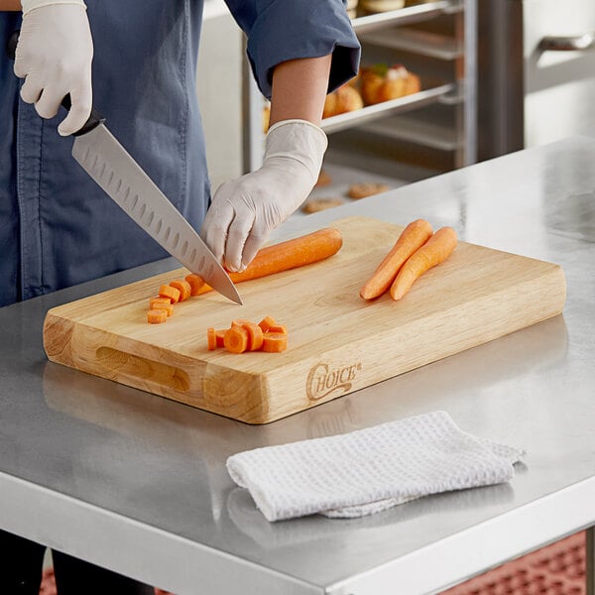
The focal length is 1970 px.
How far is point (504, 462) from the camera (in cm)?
159.6
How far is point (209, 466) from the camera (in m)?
1.661
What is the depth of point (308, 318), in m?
1.842
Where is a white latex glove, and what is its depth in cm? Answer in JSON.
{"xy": [264, 193], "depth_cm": 194.8}
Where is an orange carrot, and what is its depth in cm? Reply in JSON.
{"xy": [289, 255], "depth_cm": 197.3}
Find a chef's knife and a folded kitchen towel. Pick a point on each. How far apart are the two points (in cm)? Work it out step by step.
Chef's knife: pixel (142, 197), depth ≈ 187.7 cm
Folded kitchen towel: pixel (370, 467), depth ≈ 160.6 cm
Offset across the image ≈ 31.2 cm
Depth offset = 187.7 − 160.6 = 27.1 cm
Distance = √(offset across the image² + depth offset²) = √(31.2² + 27.1²) = 41.3 cm
